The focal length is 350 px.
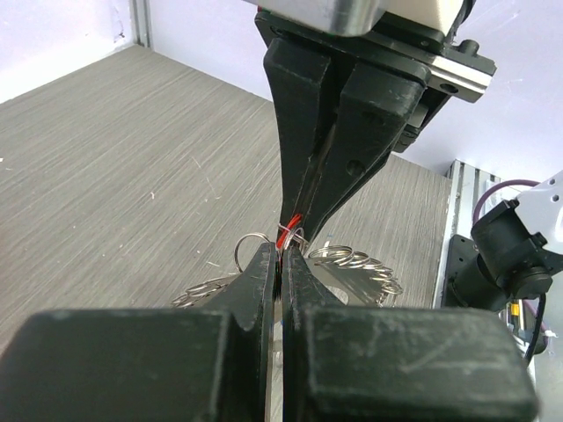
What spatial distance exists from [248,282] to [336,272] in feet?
0.292

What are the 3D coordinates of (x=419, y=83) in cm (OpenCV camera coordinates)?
(4.2, -4.0, 10.6)

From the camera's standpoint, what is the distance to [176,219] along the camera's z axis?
0.456m

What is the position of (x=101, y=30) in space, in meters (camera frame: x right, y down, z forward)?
(-0.363, -0.367, 0.687)

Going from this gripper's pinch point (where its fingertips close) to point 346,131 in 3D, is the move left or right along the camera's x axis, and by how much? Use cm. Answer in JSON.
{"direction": "right", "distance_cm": 2.6}

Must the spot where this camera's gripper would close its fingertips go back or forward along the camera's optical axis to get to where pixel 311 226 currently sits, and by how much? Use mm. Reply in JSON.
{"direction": "forward", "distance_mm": 28}

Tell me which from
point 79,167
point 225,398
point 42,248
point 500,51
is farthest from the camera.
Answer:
point 500,51

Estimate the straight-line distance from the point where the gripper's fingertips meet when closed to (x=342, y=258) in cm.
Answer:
4.1

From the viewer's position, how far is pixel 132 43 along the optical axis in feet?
2.462

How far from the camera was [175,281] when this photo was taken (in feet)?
1.303

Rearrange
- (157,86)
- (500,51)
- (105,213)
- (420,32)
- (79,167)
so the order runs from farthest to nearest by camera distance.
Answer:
(157,86)
(500,51)
(79,167)
(105,213)
(420,32)

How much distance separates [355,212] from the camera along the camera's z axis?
0.528m

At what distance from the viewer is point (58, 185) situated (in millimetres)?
456

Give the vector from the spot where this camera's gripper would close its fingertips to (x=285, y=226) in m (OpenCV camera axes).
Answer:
(0.004, -0.010, 0.034)

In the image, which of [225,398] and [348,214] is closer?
[225,398]

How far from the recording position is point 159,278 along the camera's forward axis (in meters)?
0.397

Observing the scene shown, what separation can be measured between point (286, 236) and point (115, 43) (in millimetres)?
750

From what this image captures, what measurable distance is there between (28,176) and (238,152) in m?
0.295

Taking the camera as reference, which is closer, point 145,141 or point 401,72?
point 401,72

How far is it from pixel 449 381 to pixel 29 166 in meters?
0.572

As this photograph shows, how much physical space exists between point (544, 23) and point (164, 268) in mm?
626

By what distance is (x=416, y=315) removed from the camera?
0.034 m

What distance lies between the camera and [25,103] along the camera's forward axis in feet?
1.806

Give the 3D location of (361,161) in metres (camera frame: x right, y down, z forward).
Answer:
(0.032, -0.021, 0.139)

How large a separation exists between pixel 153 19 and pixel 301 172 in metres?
0.765

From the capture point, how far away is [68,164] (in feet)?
1.584

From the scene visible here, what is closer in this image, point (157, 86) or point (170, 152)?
point (170, 152)
